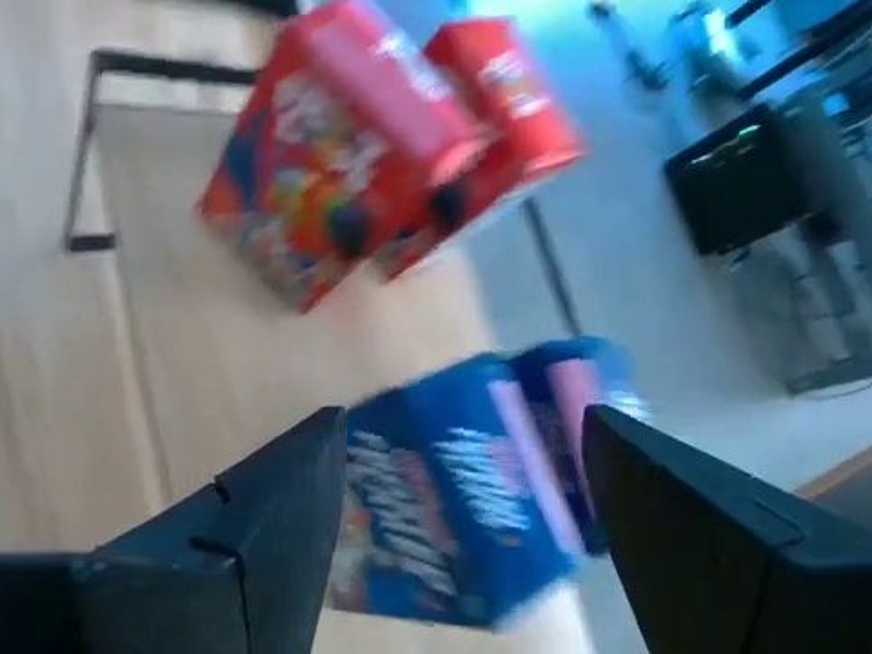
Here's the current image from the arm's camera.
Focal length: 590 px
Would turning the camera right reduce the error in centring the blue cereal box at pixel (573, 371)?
yes
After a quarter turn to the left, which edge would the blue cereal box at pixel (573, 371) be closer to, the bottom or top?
top
